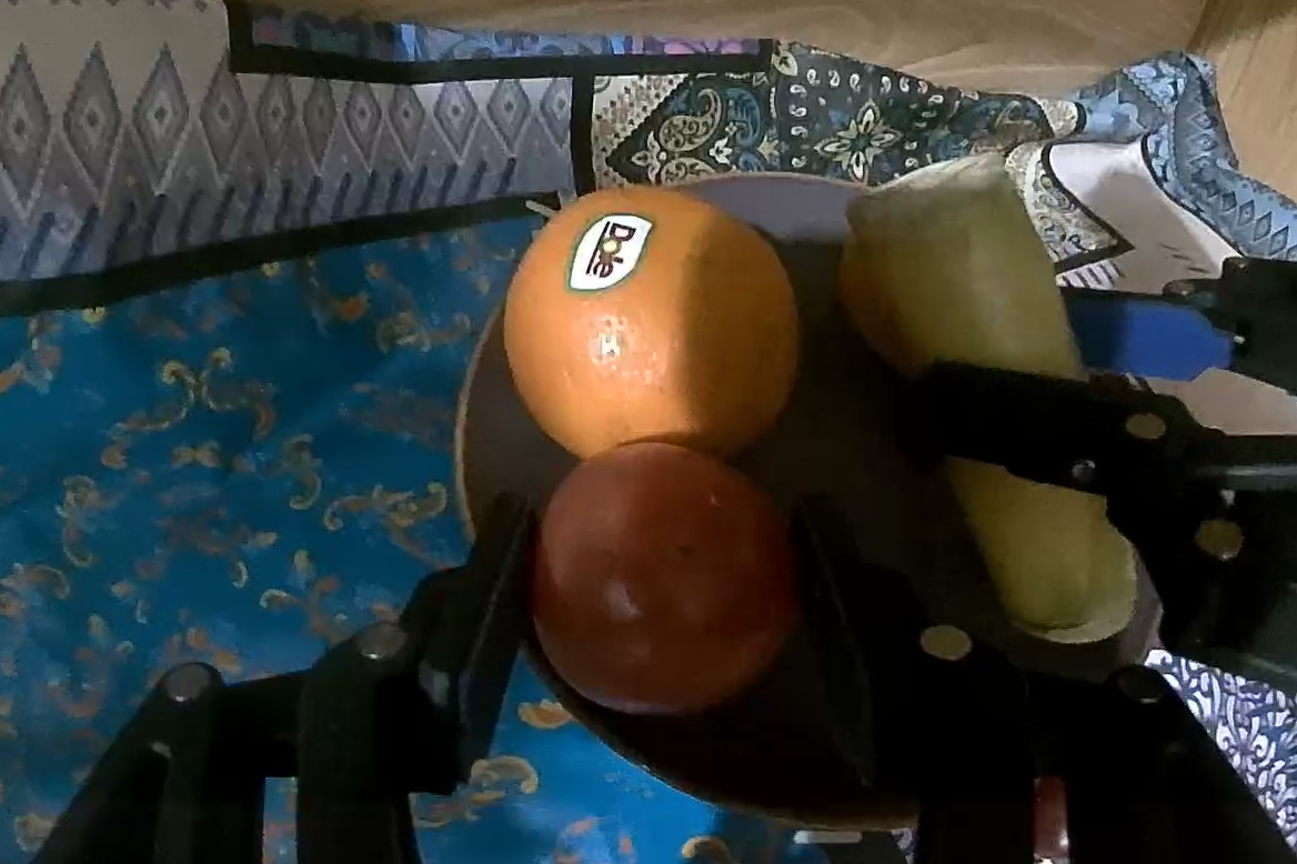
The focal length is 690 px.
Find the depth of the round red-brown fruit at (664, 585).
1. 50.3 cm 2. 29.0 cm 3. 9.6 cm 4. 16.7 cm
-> 3
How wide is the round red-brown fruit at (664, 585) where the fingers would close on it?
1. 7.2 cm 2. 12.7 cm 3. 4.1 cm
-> 3
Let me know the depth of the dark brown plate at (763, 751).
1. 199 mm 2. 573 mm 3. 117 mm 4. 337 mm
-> 3
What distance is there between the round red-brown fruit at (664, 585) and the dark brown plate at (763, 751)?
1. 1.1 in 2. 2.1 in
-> 2
